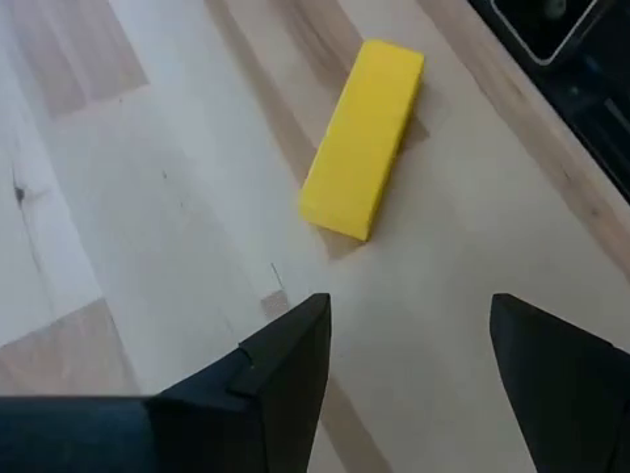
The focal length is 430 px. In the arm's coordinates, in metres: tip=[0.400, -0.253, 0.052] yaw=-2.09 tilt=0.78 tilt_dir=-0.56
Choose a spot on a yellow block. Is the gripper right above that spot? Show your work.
Yellow block: pixel (361, 137)
Going straight down, the gripper lands at: (401, 343)
Offset right in the picture ≈ -0.014 m
Offset up in the picture ≈ 0.067 m
Picture right, in the arm's axes = (cos(yaw), sin(yaw)) = (cos(-2.09), sin(-2.09)) = (-0.496, -0.868)
Picture up, in the arm's axes = (-sin(yaw), cos(yaw)) = (0.868, -0.496)
Move = offset right · picture right + offset up · picture up = -0.014 · (-0.496, -0.868) + 0.067 · (0.868, -0.496) = (0.065, -0.021) m
New position = tip + move = (0.400, -0.253) + (0.065, -0.021) = (0.465, -0.274) m
Distance to move = √(0.065² + (-0.021)²) = 0.068 m
Lined up (within 0.02 m)? 0.068 ≥ 0.02, so no
